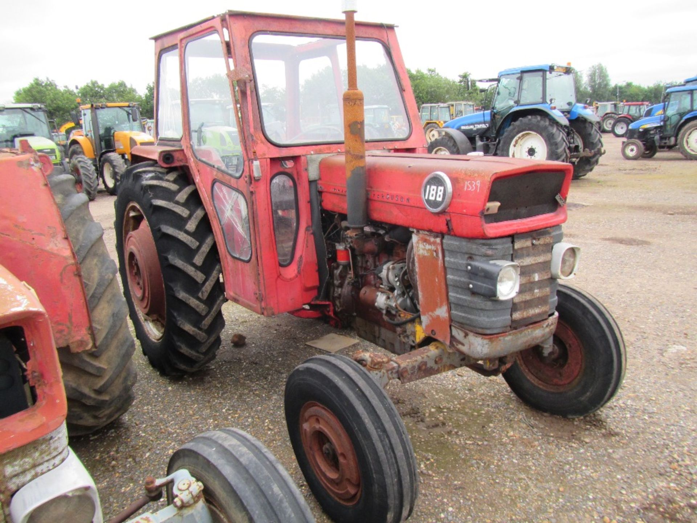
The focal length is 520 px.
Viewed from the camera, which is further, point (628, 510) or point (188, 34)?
point (188, 34)

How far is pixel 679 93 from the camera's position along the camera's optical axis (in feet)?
47.4

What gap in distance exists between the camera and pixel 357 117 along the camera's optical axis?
2.40 meters

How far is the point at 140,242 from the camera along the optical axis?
11.4ft

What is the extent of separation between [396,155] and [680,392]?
2.23 metres

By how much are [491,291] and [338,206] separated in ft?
3.52

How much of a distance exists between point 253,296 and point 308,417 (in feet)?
3.14

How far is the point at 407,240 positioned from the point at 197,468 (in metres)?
1.51

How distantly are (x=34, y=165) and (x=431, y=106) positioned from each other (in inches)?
916

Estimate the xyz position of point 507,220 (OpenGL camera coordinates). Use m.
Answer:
(0.68, 0.17, -2.22)

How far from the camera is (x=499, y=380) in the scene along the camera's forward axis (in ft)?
11.1

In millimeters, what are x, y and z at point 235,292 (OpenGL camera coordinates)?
(-699, -190, -3207)

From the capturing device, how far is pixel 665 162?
14852mm

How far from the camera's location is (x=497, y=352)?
2.25 meters

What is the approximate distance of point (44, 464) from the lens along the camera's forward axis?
3.74ft

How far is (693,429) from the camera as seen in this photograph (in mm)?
2768

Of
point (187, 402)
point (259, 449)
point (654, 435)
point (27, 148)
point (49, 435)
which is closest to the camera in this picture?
point (49, 435)

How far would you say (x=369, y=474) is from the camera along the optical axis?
1973 mm

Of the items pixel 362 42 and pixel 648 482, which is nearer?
pixel 648 482

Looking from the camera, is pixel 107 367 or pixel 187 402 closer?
pixel 107 367

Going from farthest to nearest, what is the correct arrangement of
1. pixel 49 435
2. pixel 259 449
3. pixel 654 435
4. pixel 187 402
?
pixel 187 402 > pixel 654 435 > pixel 259 449 > pixel 49 435

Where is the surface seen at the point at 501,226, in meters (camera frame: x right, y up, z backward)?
(0.64, 0.15, -2.16)

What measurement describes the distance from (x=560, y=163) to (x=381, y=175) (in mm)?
831
